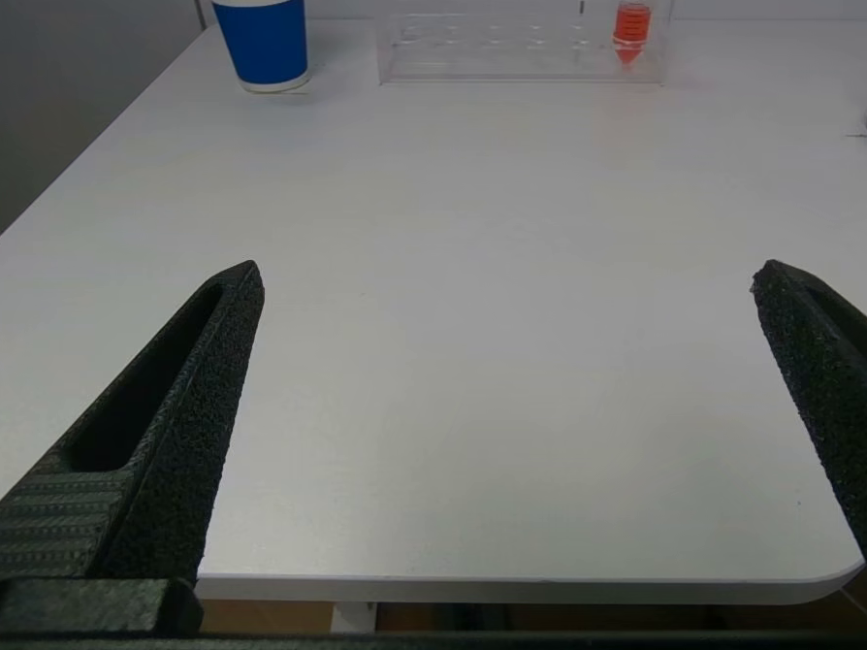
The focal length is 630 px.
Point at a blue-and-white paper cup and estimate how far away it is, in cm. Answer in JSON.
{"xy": [254, 25], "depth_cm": 48.1}
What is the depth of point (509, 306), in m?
0.315
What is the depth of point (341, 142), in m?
0.451
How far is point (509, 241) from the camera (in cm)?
35.7
